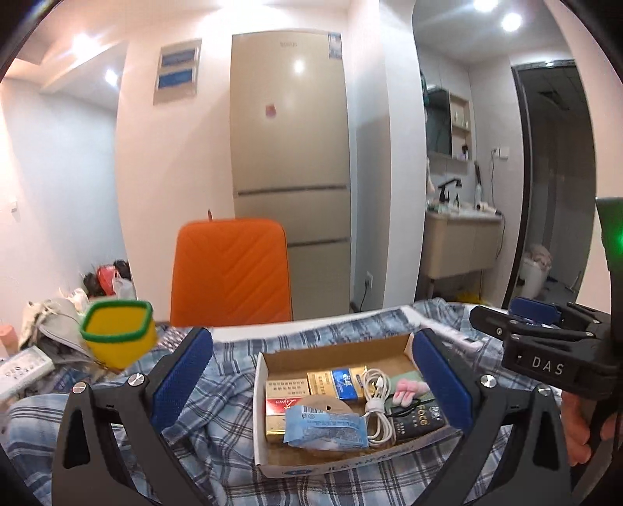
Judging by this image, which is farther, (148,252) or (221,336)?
(148,252)

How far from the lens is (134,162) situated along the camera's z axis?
118.2cm

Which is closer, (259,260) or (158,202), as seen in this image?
(259,260)

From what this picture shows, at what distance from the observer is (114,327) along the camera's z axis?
315mm

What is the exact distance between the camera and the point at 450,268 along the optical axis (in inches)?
55.14

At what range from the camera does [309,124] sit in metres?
0.909

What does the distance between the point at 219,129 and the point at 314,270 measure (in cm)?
105.4

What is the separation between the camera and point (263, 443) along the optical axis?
0.194 m

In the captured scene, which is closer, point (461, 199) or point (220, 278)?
point (220, 278)

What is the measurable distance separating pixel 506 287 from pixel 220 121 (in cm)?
248.0

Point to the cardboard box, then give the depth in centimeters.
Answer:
[268, 447], 20.4 centimeters

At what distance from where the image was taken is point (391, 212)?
3.924 feet

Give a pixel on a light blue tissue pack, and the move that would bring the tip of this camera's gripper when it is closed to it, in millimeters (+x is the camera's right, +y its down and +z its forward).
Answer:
[324, 426], offset (13, 119, 52)

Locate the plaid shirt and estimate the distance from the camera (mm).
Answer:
(210, 432), 212 mm

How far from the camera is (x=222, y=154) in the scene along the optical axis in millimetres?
1318

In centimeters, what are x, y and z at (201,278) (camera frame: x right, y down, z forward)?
(-31.0, 5.3, 62.9)

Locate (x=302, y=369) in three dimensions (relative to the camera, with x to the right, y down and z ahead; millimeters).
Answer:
(-12, 167, 337)

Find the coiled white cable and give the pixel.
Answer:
[375, 404]

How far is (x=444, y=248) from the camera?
1320mm

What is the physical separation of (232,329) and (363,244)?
125.6 cm

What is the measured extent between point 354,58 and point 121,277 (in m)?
2.970
